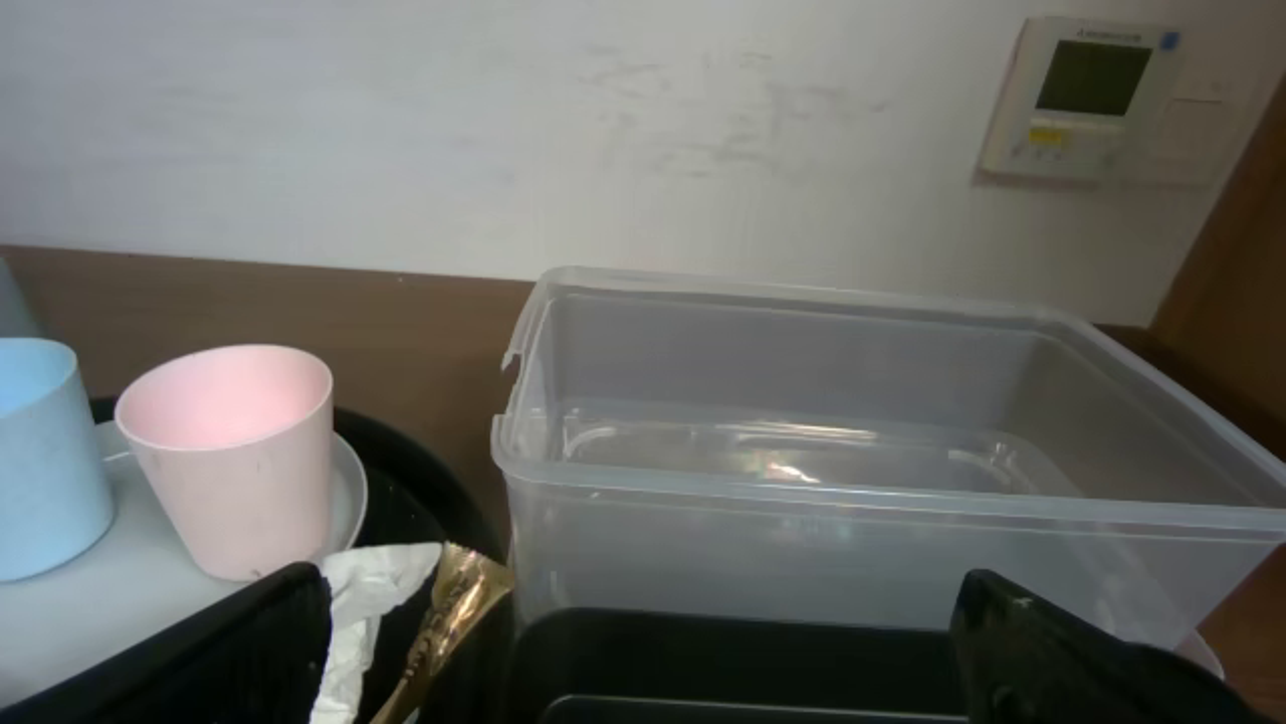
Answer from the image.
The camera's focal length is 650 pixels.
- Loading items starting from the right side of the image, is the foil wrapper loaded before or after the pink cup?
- Before.
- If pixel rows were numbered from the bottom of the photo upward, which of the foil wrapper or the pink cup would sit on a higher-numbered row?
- The pink cup.
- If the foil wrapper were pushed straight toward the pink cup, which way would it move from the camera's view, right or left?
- Left.
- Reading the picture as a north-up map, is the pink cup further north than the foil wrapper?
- Yes.
